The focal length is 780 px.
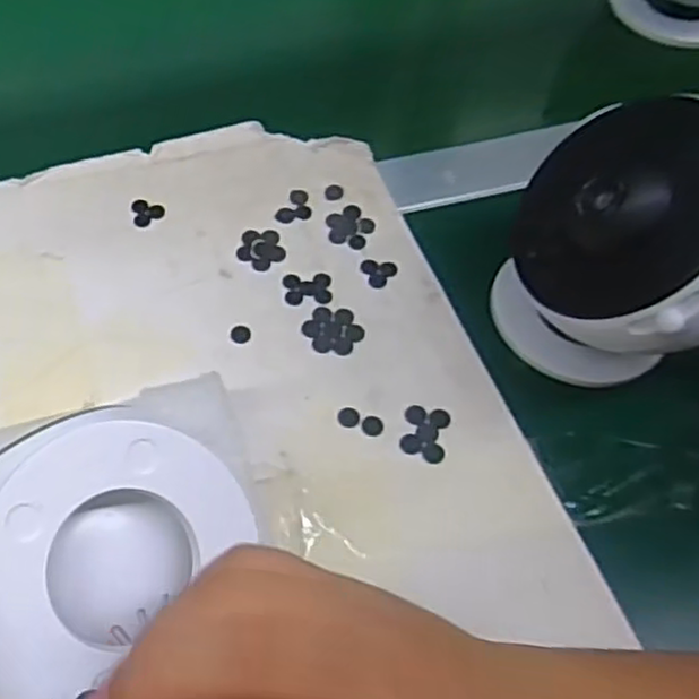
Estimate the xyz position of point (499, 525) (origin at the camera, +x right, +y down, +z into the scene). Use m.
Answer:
(0.062, 0.080, 0.373)

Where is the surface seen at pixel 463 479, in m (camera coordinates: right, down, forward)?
(0.048, 0.061, 0.382)

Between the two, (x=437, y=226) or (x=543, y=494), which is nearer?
(x=543, y=494)

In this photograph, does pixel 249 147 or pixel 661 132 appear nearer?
pixel 661 132

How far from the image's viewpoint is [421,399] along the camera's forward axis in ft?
1.317

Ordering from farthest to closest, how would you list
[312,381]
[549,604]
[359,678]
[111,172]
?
[111,172]
[312,381]
[549,604]
[359,678]

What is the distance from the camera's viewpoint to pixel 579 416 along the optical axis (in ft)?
1.369

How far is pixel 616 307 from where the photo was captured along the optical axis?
360 mm

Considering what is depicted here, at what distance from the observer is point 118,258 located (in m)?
0.415

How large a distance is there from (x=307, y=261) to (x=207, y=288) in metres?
0.057

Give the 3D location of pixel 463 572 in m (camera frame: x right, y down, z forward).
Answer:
(0.045, 0.098, 0.358)

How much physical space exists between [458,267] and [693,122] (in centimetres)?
13.0

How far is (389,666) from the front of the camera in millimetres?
176

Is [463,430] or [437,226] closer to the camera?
[463,430]

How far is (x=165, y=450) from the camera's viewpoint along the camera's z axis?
0.752ft

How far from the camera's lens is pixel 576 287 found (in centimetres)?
37.1

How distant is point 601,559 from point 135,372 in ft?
0.747

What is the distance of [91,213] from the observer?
1.395 ft

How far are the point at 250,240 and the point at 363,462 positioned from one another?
0.142 m

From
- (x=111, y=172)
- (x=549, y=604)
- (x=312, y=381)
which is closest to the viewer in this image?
(x=549, y=604)

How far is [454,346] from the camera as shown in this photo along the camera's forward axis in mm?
425

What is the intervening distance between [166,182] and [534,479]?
0.251m

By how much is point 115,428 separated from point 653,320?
23.0cm
